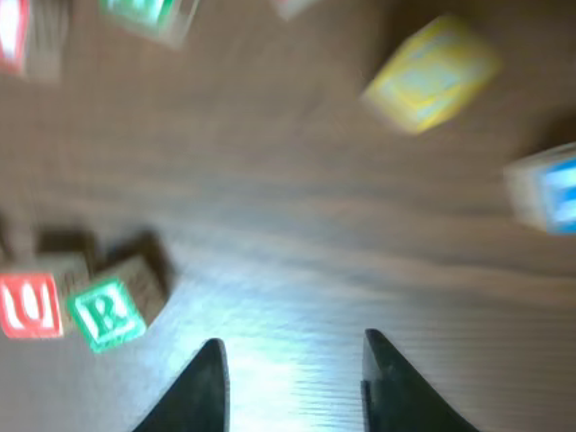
**What distance is the surface at (343,409) from the camera at? (in m)**
0.236 metres from the camera.

**What distance is the surface at (302,226) from the camera at? (in m)**
The surface at (302,226) sits about 0.216 metres away.

**How far into the scene is the surface at (72,41), counting from the camera? (in m)**
Roughly 0.205 metres.

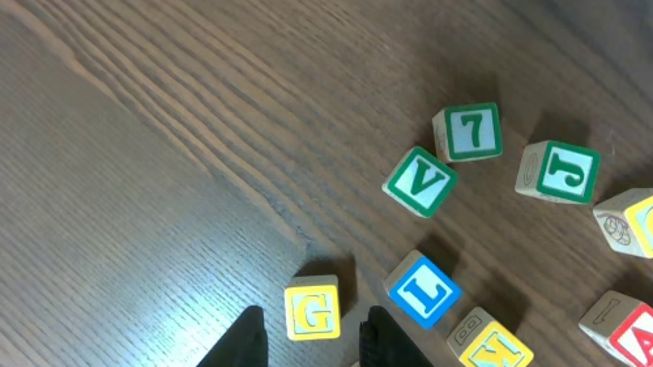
**What distance is the surface at (46,9) from the camera at? (in m)**
0.282 metres from the camera.

**What distance is the surface at (128,119) from the camera at? (in m)**
The surface at (128,119) sits about 0.278 metres away.

**How far into the scene is the surface at (11,118), counting from the camera? (in m)**
Roughly 0.281 metres.

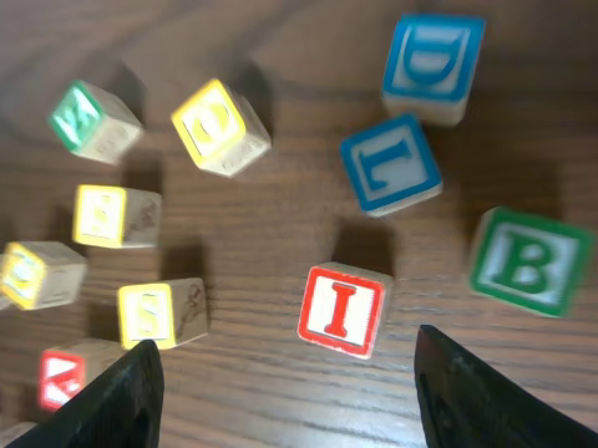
**What distance is the surface at (199,340) from the camera at? (in m)**
0.211 metres from the camera.

**What distance is the surface at (201,238) from the camera at? (in m)**
The surface at (201,238) sits about 0.213 metres away.

**How far into the scene is the surface at (258,32), counting from the camera? (in m)**
Roughly 0.207 metres.

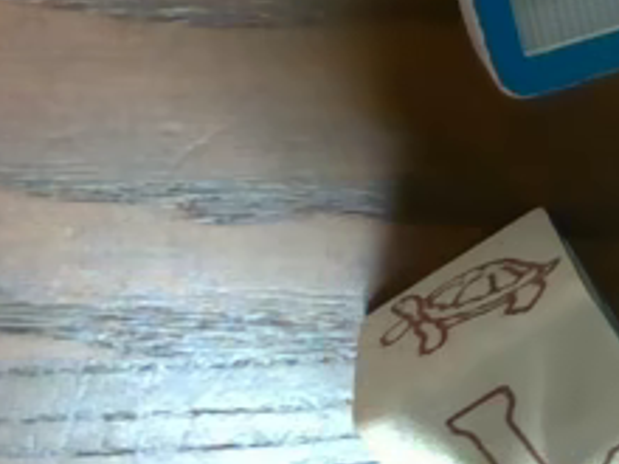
**What distance is the surface at (246,203) from the camera at? (in m)**
0.127 metres from the camera.

**What distance is the surface at (277,68) from the camera at? (in m)**
The surface at (277,68) sits about 0.121 metres away.

**How far into the scene is the surface at (144,305), counting from the camera? (in m)**
Roughly 0.133 metres.

